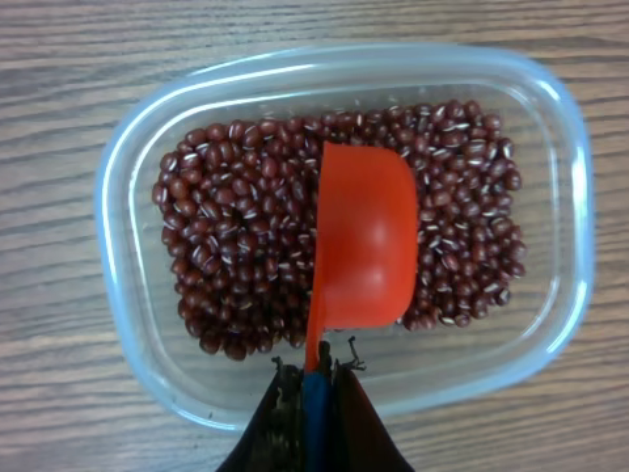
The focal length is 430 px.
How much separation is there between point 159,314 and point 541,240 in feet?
0.64

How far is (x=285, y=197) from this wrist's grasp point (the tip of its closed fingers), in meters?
0.09

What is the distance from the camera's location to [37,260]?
195 millimetres

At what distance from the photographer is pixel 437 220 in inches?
6.65

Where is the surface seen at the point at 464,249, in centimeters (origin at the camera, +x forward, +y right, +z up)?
(17.1, 6.1, -0.6)

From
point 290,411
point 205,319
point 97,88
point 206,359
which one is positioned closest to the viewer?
point 290,411

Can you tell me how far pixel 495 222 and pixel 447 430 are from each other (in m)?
0.13

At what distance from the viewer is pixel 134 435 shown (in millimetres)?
211

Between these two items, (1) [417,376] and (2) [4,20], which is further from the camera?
(1) [417,376]

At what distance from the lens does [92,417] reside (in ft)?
0.68

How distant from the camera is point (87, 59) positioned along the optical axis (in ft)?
0.61

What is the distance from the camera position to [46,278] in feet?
0.64

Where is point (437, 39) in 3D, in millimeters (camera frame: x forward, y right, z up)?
(199, 58, 93)

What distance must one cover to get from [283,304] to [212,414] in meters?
0.05

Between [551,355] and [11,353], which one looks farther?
[551,355]

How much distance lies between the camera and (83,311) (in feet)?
0.66

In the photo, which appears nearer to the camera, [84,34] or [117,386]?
[84,34]

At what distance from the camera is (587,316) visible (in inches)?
8.95

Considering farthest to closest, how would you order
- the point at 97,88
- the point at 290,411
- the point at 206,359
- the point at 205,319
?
the point at 206,359 > the point at 97,88 > the point at 205,319 > the point at 290,411

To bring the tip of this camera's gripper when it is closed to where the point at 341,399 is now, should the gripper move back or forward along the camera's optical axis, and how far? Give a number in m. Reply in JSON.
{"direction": "back", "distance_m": 0.020}

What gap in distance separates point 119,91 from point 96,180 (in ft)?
0.13

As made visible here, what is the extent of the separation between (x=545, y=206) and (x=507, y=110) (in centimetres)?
5.4

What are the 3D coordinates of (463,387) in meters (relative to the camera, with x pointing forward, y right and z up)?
(0.222, 0.079, -0.080)

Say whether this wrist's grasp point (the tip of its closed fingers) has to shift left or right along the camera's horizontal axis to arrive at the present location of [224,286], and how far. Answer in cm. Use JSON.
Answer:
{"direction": "left", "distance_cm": 3.8}

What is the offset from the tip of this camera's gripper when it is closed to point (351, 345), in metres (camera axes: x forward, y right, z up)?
(0.119, 0.016, -0.021)

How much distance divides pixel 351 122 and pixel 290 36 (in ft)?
0.19

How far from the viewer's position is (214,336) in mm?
167
